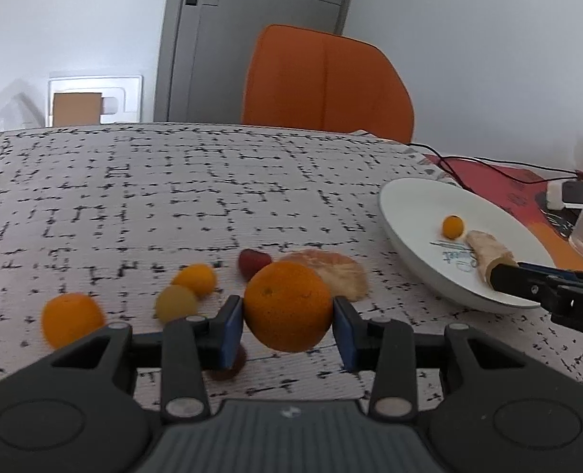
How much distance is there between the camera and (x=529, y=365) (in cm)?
6.7

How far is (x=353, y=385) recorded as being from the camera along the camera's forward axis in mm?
202

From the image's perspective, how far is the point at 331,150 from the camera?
0.49 meters

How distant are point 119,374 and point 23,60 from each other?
5.956 feet

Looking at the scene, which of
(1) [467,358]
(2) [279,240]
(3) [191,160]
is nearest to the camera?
(1) [467,358]

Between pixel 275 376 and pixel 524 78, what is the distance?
104.8 centimetres

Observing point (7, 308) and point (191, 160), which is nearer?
point (7, 308)

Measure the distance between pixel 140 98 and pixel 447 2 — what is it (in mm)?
1383

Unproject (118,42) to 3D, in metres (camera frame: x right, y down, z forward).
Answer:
(-0.793, -0.874, 1.301)

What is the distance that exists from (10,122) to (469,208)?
1.62 meters

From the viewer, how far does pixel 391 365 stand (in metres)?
0.08

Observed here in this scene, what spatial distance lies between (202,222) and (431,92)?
1.16m

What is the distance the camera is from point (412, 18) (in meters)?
1.17

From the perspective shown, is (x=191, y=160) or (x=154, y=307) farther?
(x=191, y=160)

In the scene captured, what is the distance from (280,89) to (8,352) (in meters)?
0.69

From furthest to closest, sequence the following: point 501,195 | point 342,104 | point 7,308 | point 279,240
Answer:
point 342,104
point 501,195
point 279,240
point 7,308

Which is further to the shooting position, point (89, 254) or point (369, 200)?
point (369, 200)

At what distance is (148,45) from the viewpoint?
4.473 feet

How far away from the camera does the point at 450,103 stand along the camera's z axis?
42.61 inches

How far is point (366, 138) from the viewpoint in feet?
1.94

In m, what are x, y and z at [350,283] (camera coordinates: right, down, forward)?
(0.044, 0.035, 0.260)

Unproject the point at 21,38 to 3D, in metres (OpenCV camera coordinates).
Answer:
(-1.240, -0.885, 1.076)

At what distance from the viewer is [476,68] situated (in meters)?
0.94
